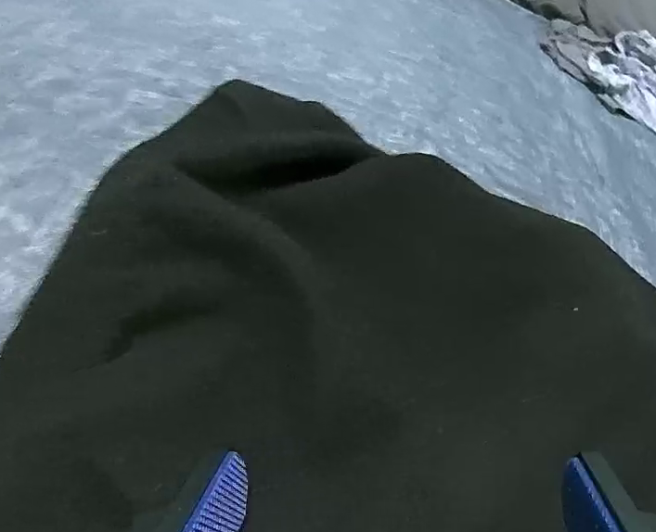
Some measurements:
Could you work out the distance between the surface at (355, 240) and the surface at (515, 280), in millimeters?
Approx. 69 mm

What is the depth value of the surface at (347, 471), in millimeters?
Approx. 163 mm

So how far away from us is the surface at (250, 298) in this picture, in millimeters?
Approx. 191 mm

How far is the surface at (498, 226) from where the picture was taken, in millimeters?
Approx. 238 mm

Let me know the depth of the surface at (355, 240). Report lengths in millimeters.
Approx. 215 mm

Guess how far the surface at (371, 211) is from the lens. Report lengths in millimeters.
Approx. 223 mm

